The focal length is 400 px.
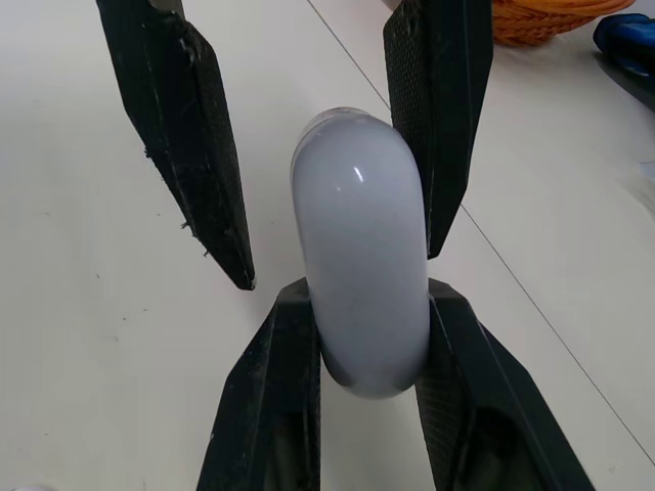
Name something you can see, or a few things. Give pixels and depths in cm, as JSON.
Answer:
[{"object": "white earbud case", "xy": [360, 276], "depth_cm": 6.2}]

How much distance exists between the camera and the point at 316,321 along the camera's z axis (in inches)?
2.89

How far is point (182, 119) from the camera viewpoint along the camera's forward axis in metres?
0.069

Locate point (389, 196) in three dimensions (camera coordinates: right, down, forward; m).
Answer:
(0.009, -0.008, 0.062)

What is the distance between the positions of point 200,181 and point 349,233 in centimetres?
3.1

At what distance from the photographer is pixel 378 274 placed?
0.062 m

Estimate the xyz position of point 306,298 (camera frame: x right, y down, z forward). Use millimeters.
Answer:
(-4, 10, 79)

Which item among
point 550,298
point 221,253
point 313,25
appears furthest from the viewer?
point 313,25

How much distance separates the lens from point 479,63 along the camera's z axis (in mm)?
69

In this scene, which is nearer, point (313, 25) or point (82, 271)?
point (82, 271)

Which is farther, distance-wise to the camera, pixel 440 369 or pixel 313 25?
pixel 313 25

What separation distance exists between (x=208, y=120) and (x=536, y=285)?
0.229 m

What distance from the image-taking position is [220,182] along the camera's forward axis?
2.93 inches

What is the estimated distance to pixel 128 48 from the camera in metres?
0.064

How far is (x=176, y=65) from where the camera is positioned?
0.219ft

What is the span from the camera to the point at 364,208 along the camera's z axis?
0.061m

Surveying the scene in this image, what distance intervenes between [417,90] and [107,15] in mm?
54
